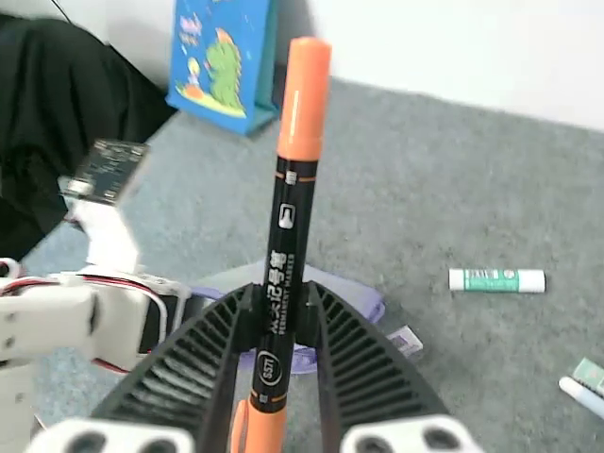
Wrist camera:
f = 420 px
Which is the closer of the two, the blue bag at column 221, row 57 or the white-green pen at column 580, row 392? white-green pen
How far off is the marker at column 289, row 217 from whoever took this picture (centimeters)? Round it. 12
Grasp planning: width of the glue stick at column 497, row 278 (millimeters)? 23
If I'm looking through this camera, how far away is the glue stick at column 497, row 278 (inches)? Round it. 16
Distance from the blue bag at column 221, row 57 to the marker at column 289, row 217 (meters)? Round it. 0.60
